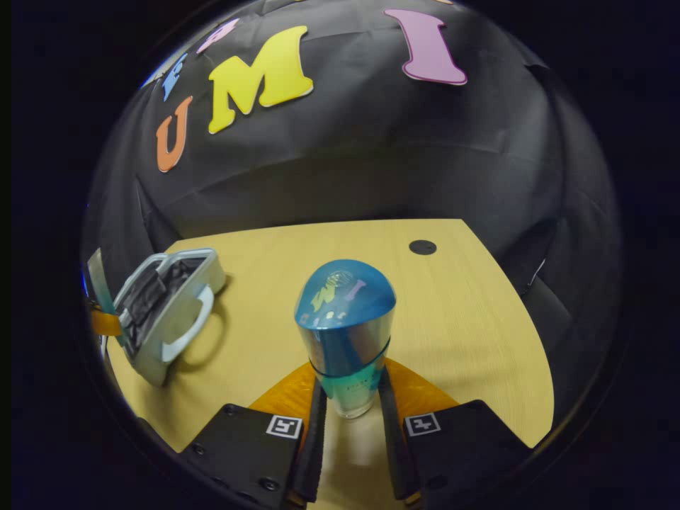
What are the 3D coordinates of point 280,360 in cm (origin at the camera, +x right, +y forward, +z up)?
(-6.8, 22.0, -13.3)

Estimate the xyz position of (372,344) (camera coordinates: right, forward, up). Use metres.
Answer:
(0.011, 0.076, -0.037)

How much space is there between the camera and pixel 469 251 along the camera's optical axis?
13.84 inches

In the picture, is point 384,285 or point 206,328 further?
point 206,328

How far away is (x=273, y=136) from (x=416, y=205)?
373 mm

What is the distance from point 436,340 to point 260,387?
0.200 metres

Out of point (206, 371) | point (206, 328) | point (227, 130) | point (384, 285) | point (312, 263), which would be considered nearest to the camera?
point (384, 285)

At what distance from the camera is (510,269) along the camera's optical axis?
0.509 metres

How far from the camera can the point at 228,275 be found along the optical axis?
39.3 cm

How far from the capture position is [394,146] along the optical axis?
0.397 m

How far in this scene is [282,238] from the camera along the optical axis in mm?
499

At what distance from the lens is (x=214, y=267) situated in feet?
1.052

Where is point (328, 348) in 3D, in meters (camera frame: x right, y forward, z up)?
(-0.004, 0.072, -0.037)

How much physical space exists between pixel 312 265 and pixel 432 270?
0.647ft

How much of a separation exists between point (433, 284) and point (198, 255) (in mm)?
400

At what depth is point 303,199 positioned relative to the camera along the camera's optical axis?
518 mm

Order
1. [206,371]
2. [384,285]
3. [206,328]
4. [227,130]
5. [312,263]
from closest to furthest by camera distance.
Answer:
1. [384,285]
2. [206,371]
3. [206,328]
4. [312,263]
5. [227,130]

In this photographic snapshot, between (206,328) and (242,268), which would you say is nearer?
(206,328)

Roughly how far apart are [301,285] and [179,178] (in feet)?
1.772

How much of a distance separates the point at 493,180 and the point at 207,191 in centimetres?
74.0

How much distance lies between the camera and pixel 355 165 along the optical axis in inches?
17.35

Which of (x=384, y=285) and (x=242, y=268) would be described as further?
(x=242, y=268)

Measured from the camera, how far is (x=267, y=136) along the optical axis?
438 mm
